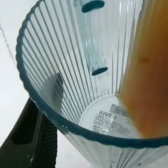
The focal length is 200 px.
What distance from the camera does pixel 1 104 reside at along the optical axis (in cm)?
39.6

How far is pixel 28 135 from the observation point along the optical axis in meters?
0.08

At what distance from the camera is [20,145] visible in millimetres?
77

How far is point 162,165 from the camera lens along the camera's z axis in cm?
41.0
